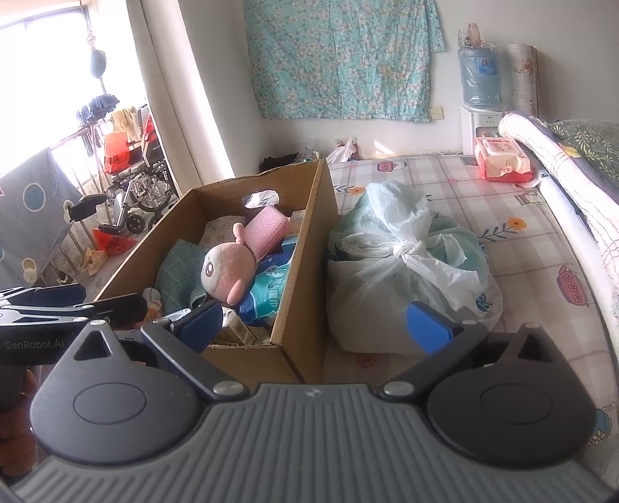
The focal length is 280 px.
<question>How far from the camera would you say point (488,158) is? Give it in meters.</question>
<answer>approx. 0.508 meters</answer>
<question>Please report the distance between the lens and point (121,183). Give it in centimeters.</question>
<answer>approx. 181.6 centimeters</answer>
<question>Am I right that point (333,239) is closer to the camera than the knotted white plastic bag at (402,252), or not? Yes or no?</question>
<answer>no</answer>
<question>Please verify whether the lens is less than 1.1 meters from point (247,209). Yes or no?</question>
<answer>yes</answer>
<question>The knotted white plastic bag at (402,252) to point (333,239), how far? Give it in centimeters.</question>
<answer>approx. 10.7 centimeters</answer>
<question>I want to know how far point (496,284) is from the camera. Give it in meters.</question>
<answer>approx. 0.318 meters</answer>
